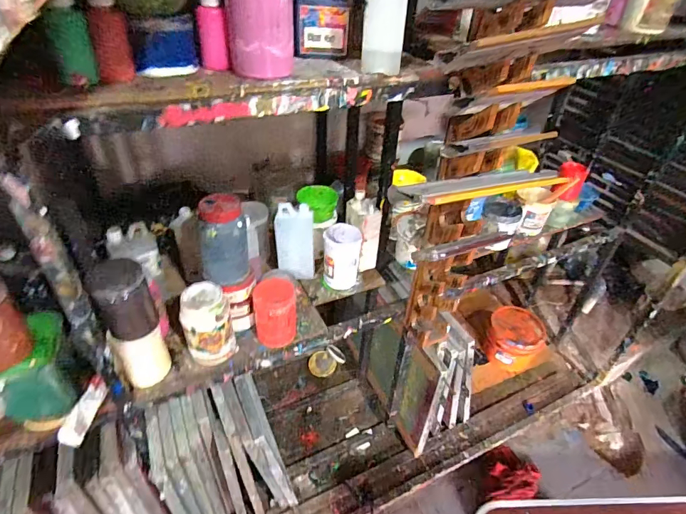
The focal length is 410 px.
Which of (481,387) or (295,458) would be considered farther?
(481,387)

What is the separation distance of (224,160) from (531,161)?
1046 mm

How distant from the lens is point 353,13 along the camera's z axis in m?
0.658

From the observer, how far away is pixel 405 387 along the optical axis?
1.326 metres

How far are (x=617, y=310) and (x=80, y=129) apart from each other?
2.208 m

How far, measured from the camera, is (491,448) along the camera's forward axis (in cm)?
142.9

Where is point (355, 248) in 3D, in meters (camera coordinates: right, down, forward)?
(0.033, -0.023, 1.044)

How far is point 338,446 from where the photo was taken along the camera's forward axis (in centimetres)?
144.2

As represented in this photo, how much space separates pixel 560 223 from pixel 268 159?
40.63 inches

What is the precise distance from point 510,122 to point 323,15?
14.37 inches

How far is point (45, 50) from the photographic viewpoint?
476 millimetres

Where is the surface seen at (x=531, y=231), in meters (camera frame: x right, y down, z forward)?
(0.611, -0.084, 1.313)

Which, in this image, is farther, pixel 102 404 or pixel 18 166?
pixel 102 404

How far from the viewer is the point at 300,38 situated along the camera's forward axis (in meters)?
0.669

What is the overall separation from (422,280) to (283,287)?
1.096 ft

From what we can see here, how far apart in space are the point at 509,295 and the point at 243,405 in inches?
57.35

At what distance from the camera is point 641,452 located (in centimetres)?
158.9

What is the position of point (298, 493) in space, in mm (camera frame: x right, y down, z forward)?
(-141, 742, 1269)

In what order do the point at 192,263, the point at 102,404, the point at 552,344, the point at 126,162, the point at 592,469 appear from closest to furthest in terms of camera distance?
the point at 102,404 < the point at 192,263 < the point at 126,162 < the point at 592,469 < the point at 552,344

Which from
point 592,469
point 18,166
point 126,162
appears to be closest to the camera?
point 18,166

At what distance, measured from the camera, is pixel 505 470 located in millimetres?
1404

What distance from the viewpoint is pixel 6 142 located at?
472 millimetres

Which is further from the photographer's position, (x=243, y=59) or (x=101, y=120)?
(x=243, y=59)
